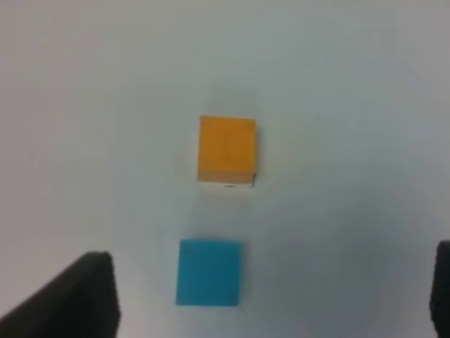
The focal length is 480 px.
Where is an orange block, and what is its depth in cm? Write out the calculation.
Position in the image: (226, 148)
Opposite edges: (226, 182), (229, 117)
Size in pixels = sqrt((229 - 226)^2 + (182 - 117)^2) = 65 px
Physical size: about 4.9 cm
Distance from the camera = focal length * physical size / size in pixels = 480 * 4.9 / 65 = 36.2 cm
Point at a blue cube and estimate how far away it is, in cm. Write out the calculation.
Position in the image: (209, 263)
Opposite edges: (207, 305), (210, 240)
Size in pixels = sqrt((210 - 207)^2 + (305 - 240)^2) = 65 px
Physical size: about 4.1 cm
Distance from the camera = focal length * physical size / size in pixels = 480 * 4.1 / 65 = 30.3 cm
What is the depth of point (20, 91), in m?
0.373
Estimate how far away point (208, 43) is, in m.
0.409
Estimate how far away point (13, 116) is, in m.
0.366
